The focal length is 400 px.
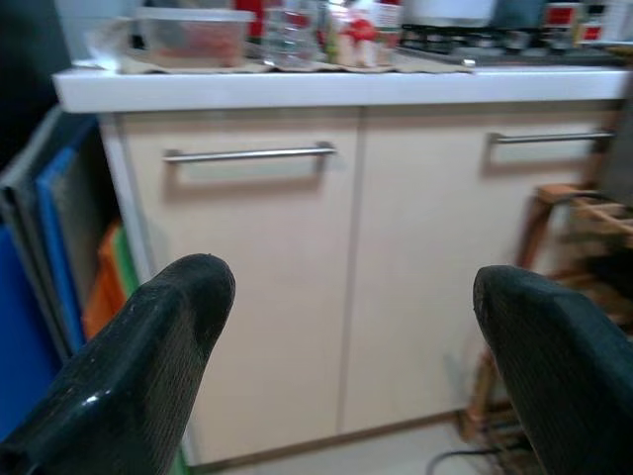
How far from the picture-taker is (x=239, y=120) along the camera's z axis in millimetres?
473

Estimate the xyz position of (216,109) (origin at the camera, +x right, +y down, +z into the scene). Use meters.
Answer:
(-0.119, -0.145, 0.457)

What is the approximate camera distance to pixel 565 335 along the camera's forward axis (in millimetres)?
69

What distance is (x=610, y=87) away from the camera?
0.563m

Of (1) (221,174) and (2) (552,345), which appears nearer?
(2) (552,345)

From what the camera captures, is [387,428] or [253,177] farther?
[387,428]

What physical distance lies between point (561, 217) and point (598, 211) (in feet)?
0.347

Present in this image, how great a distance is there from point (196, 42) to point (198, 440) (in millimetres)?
684

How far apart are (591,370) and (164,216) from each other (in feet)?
1.658

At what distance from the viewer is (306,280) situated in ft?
2.049

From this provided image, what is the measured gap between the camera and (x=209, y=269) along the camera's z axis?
0.302 ft

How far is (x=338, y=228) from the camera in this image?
59.2cm

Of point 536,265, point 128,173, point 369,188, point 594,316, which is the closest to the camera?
point 594,316

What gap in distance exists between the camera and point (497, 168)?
612 mm

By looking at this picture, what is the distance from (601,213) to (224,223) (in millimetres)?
508

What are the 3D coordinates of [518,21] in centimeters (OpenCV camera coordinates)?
(43.1, -47.1, 87.7)

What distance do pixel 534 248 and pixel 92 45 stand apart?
693 millimetres

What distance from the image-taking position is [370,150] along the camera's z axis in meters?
0.543

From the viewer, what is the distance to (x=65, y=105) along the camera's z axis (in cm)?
40.5

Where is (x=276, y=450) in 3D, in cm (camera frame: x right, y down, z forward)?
(-9.8, 47.2, 88.9)

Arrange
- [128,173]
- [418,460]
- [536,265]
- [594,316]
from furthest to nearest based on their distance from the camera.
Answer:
1. [418,460]
2. [536,265]
3. [128,173]
4. [594,316]

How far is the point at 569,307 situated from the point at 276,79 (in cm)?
44.0
